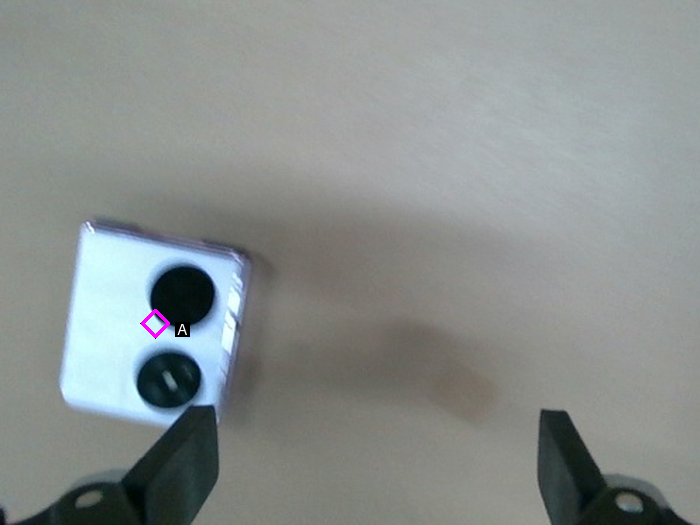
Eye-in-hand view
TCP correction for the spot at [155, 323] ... 10.4 cm left, 0.6 cm up
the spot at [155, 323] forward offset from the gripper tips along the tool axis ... 7.8 cm
